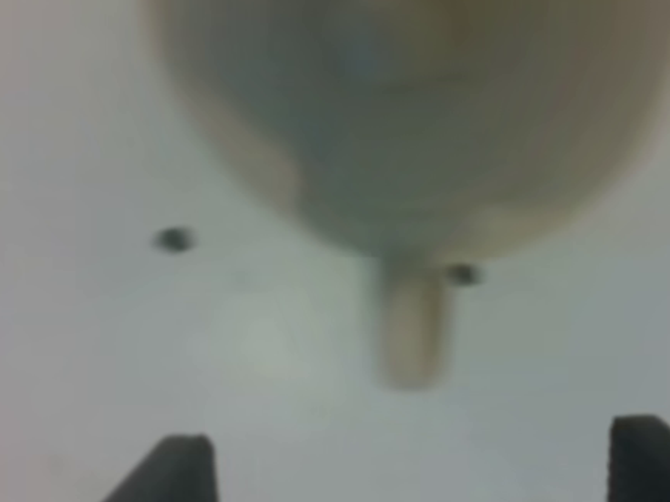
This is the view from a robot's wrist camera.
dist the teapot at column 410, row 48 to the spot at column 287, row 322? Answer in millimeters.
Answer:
approx 76 mm
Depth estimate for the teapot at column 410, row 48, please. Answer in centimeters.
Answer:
20.9 cm or so.
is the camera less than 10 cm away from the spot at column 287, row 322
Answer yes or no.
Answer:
no
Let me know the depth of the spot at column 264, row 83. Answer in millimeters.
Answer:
The depth is 218 mm.
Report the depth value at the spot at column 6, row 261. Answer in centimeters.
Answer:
It's 24.3 cm away.
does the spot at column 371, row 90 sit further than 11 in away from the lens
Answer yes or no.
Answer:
no
